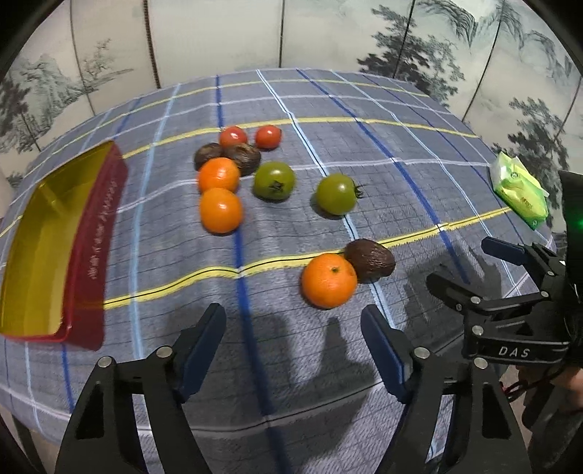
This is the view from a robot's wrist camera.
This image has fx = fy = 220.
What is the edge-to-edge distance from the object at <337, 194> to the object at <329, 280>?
4.9 cm.

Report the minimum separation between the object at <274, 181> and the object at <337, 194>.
2.1 cm.

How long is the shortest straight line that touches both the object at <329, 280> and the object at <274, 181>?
7.0 cm.

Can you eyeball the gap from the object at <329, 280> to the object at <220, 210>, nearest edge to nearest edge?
6.5 cm.

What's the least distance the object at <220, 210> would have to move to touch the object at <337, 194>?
6.3 cm.

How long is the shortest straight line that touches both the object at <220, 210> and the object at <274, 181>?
2.4 cm.

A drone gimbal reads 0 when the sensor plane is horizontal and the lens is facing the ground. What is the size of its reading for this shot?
33°.

